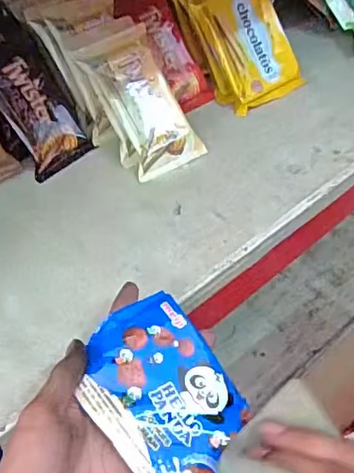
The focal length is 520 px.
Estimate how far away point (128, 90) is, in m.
0.51
